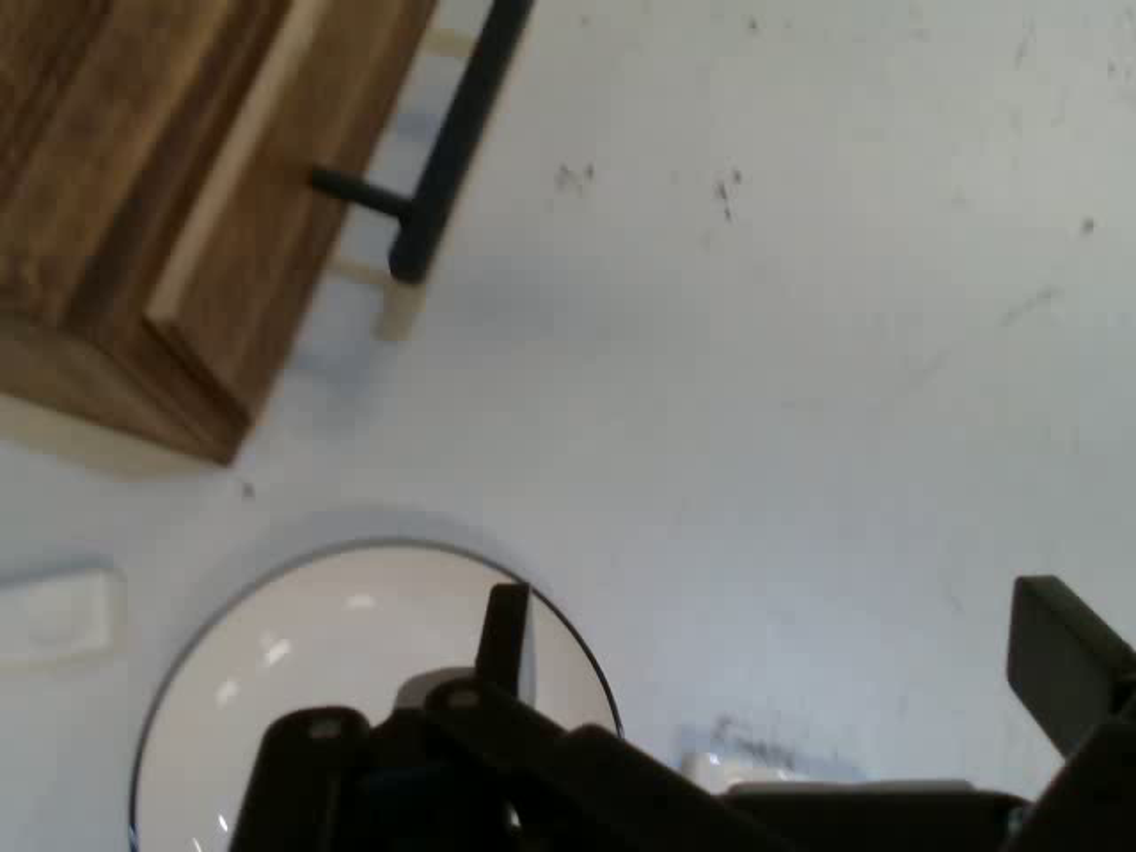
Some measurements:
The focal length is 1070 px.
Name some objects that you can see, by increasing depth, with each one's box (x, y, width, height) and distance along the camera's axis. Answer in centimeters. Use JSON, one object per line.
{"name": "wooden drawer box", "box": [0, 0, 433, 462], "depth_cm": 35.9}
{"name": "white plastic object", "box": [683, 753, 121, 42], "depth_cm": 42.6}
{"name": "white plate", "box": [131, 543, 487, 309], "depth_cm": 44.0}
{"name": "white plastic object", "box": [0, 566, 124, 103], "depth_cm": 44.3}

